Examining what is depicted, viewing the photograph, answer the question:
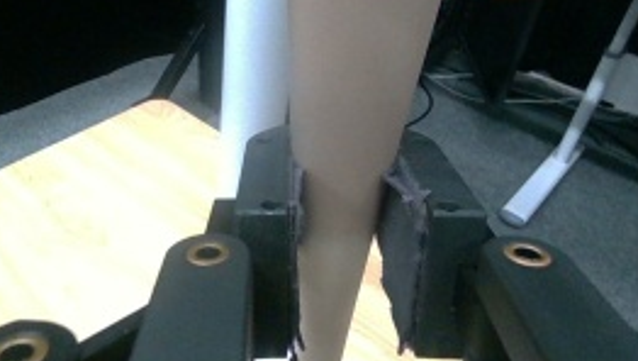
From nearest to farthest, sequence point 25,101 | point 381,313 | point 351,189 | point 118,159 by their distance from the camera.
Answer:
point 351,189, point 381,313, point 118,159, point 25,101

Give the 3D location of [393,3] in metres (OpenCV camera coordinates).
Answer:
(0.009, -0.023, 0.067)

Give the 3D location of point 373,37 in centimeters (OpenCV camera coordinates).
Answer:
(0.7, -1.9, 7.0)

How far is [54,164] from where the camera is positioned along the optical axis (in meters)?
0.551

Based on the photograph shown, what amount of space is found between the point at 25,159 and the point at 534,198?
1.341 meters

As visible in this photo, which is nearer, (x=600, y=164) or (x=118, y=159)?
(x=118, y=159)

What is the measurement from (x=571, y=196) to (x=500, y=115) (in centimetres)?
42.5

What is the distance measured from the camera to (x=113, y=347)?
0.064 metres

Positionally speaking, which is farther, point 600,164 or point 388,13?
point 600,164

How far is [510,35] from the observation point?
1735mm

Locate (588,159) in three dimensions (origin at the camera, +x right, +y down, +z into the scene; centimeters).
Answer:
(86.5, -7.0, 176.2)

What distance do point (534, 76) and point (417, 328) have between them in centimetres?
223.5

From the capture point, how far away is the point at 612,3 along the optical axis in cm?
183.7

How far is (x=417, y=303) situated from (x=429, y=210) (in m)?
0.015

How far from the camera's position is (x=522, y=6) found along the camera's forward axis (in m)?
1.641

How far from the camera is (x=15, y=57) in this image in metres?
1.342

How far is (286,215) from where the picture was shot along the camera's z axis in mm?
76

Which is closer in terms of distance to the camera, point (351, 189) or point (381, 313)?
point (351, 189)

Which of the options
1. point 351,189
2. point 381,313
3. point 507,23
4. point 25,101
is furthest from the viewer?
point 507,23

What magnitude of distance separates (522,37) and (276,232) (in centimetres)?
175.7

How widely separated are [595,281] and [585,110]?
1.664 feet

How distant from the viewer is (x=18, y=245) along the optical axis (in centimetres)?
46.5

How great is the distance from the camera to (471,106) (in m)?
1.948
